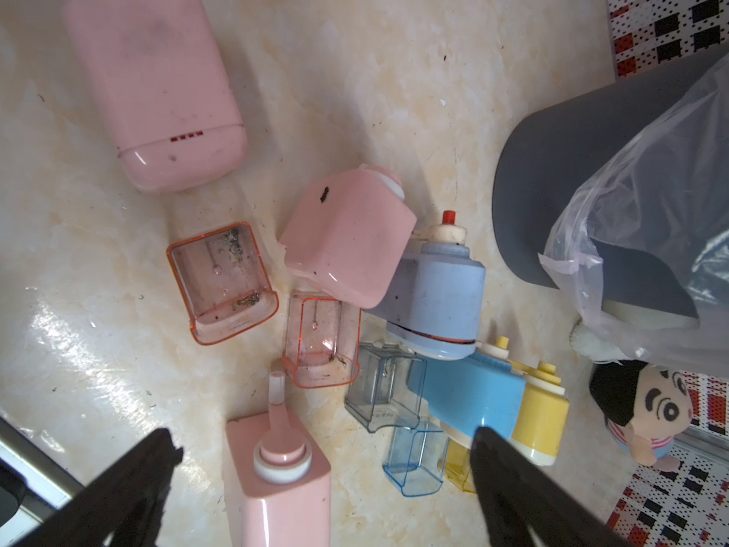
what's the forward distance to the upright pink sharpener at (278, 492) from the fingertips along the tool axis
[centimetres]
The upright pink sharpener at (278, 492) lies ahead of the gripper tips, along the gripper axis, by 3.7 cm.
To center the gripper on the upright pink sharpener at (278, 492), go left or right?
The upright pink sharpener at (278, 492) is positioned to the gripper's left.
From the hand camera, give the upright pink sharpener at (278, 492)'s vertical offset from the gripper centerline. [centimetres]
The gripper's vertical error to the upright pink sharpener at (278, 492), expressed in its own frame, is 9.0 cm down.
